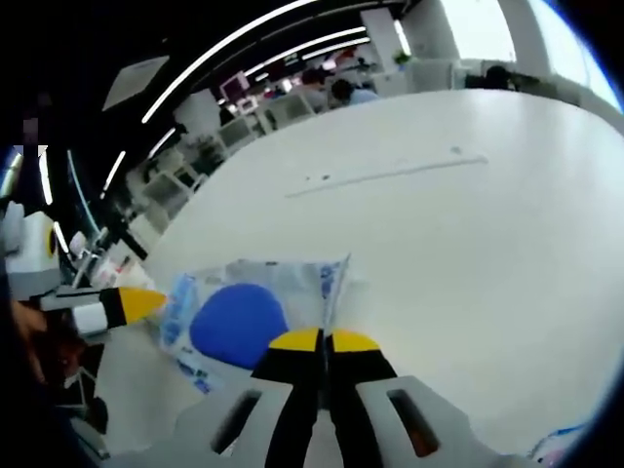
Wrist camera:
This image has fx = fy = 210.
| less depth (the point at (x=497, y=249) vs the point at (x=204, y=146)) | The point at (x=497, y=249) |
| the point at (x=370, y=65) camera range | 3.50 m |
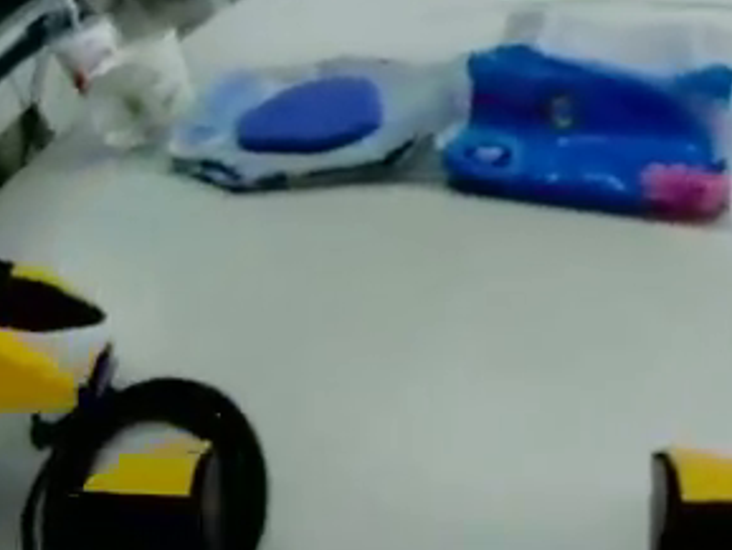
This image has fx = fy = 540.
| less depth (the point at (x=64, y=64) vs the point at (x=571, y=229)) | The point at (x=571, y=229) |
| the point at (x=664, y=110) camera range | 0.20 m |
